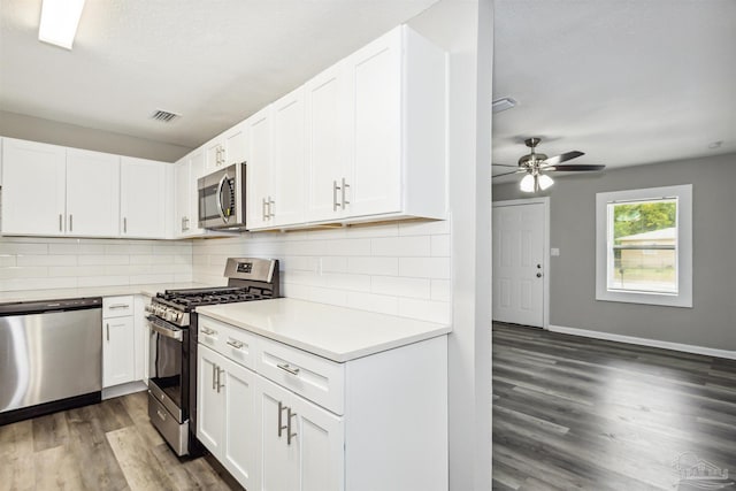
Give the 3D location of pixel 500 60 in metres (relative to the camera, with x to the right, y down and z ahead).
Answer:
(0.86, -1.20, 2.39)

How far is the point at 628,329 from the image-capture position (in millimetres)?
4980

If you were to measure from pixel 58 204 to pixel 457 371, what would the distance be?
3448 mm

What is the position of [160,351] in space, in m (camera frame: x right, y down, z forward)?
(-1.45, 0.74, 2.59)

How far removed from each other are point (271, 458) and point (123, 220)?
2864 millimetres

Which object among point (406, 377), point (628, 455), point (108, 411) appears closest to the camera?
point (406, 377)

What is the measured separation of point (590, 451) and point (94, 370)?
12.0 feet

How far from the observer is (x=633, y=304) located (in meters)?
4.95

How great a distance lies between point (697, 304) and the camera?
14.8 feet

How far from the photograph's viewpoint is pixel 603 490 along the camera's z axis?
1.93 m

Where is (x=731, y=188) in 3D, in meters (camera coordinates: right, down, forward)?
(4.18, -0.66, 4.26)

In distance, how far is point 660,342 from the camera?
187 inches

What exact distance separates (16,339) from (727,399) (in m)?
5.61

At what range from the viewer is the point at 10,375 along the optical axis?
265cm

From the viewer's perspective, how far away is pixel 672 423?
268cm

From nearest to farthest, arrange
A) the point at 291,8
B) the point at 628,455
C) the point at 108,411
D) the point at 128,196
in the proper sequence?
the point at 291,8 → the point at 628,455 → the point at 108,411 → the point at 128,196

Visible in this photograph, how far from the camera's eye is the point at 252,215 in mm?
2496

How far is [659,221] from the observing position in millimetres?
4812

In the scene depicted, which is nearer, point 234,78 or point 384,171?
point 384,171

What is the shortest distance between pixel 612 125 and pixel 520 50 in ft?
6.14

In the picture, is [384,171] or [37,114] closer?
[384,171]

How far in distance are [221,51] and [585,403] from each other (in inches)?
146

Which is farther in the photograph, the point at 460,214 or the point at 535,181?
the point at 535,181
